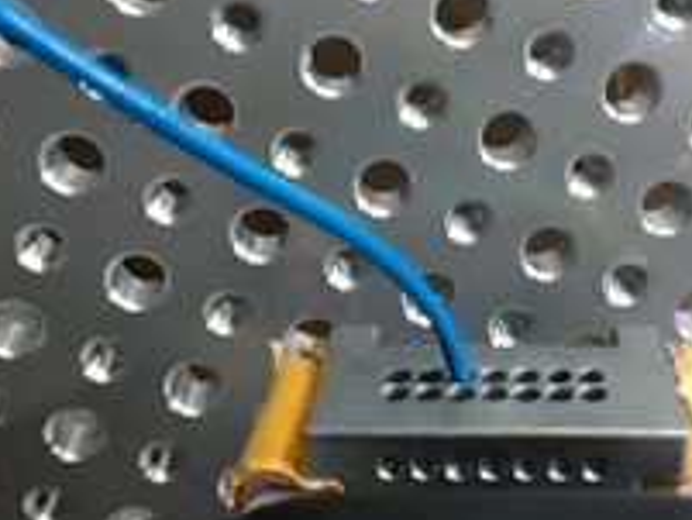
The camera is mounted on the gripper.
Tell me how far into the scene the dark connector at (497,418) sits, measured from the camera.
about 4.3 inches

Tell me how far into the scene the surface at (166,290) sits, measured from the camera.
about 6.4 inches

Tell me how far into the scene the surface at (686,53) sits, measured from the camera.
about 5.9 inches

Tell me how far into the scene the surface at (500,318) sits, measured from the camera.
about 6.7 inches

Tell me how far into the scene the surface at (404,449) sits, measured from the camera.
about 4.3 inches

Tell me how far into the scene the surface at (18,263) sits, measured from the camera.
about 6.4 inches

